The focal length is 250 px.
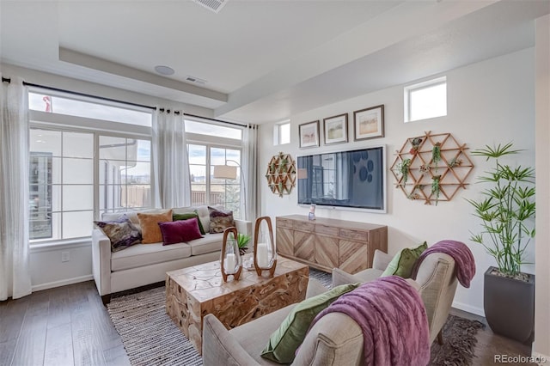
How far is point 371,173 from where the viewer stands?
11.1 feet

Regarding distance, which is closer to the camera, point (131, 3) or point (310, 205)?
point (131, 3)

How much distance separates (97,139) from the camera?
3.64 m

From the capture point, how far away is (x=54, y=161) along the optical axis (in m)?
3.32

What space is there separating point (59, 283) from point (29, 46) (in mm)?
2715

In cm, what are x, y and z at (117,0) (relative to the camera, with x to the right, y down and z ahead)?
(-130, -150, 210)

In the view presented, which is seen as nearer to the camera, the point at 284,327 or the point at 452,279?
the point at 284,327

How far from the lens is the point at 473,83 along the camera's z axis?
102 inches

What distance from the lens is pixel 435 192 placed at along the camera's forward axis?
282cm

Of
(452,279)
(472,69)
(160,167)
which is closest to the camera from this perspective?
(452,279)

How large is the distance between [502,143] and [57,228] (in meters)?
5.19

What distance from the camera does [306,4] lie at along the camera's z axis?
85.3 inches

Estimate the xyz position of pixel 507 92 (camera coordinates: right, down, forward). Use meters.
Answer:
(2.18, -0.85, 2.39)

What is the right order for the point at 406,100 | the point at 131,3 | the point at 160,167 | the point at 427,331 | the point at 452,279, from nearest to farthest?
the point at 427,331, the point at 452,279, the point at 131,3, the point at 406,100, the point at 160,167

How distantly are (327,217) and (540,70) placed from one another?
2770 mm

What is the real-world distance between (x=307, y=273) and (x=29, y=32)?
3.44m

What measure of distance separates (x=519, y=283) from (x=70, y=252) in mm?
4770

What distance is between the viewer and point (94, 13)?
7.37 ft

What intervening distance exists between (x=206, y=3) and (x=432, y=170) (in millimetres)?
2781

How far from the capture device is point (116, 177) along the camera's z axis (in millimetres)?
3805

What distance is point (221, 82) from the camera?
3828 mm

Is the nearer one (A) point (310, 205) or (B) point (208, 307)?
(B) point (208, 307)

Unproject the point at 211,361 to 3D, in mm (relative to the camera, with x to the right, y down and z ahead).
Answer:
(-285, 805, 1150)
